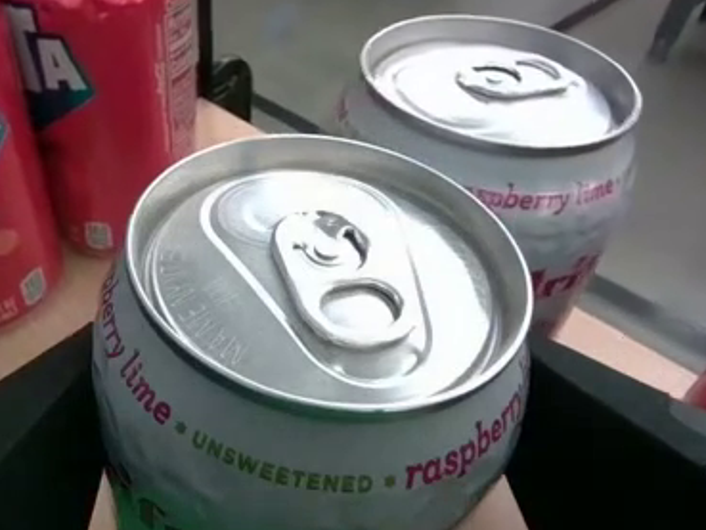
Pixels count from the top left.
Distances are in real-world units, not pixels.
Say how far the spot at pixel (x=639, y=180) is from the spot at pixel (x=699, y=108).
approx. 0.56 m
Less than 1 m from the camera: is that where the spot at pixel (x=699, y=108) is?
no
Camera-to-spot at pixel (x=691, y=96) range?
approx. 2.34 m
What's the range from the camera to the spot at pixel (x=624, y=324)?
approx. 1.51 m
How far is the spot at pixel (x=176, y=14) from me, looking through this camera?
approx. 0.19 m
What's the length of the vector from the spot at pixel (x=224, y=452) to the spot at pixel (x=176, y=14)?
approx. 0.17 m
